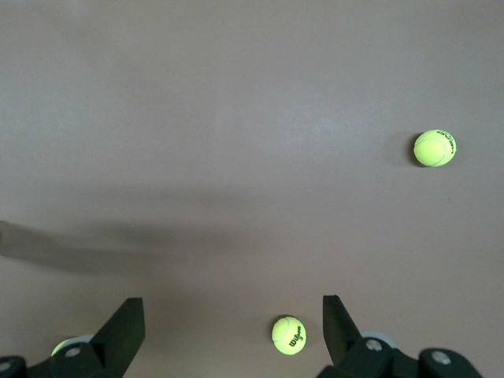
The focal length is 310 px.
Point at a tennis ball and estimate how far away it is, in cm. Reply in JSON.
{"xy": [435, 150], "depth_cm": 53.2}
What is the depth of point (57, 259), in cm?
64.4
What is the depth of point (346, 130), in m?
0.59
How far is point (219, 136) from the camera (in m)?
0.60
